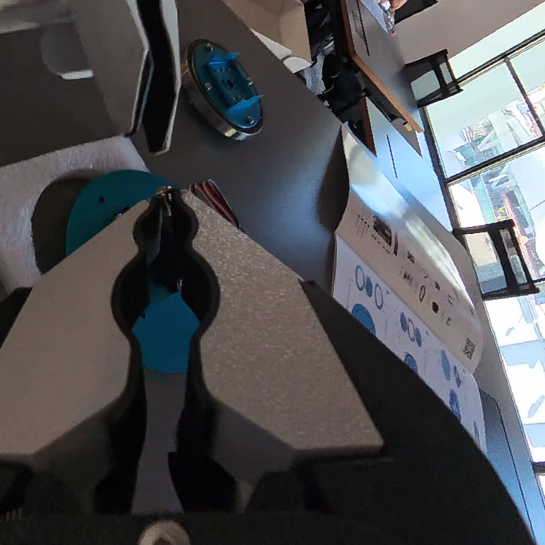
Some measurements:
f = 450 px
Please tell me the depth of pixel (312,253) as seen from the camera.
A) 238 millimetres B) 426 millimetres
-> B) 426 millimetres
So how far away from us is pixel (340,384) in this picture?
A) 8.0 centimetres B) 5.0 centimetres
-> A) 8.0 centimetres
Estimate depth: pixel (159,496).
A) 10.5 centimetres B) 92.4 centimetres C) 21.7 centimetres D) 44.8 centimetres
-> C) 21.7 centimetres
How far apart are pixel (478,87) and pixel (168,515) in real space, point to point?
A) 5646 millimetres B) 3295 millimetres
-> A) 5646 millimetres
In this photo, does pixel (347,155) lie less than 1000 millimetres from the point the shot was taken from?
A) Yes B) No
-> A) Yes
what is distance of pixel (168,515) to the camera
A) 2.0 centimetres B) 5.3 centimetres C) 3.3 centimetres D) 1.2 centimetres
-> B) 5.3 centimetres
